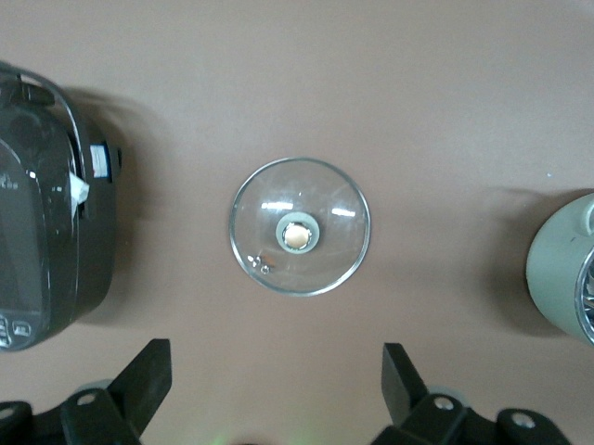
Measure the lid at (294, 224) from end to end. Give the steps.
Actual span ≈ 24.0 cm
Edge pixels: (234, 200), (364, 252)
Span in the image = √((364 - 234)² + (252 - 200)²) = 140 px
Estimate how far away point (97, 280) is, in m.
0.551
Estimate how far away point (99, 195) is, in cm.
51.7
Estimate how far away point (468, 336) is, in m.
0.642
